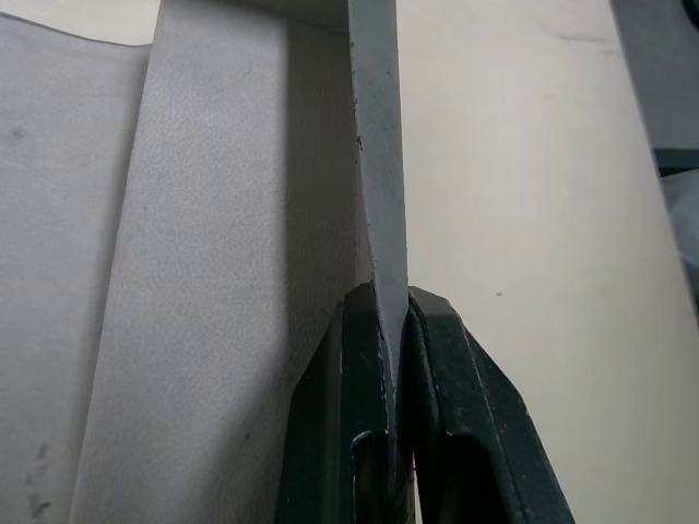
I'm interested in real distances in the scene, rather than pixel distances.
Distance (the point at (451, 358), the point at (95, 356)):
0.078 meters
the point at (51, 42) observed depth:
0.131 meters
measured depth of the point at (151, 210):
0.097 meters
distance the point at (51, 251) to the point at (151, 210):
0.030 meters
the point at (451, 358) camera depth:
0.065 meters
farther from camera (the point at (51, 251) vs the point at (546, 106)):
The point at (546, 106)
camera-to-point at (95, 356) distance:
0.095 meters
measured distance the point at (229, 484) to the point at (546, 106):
0.146 meters
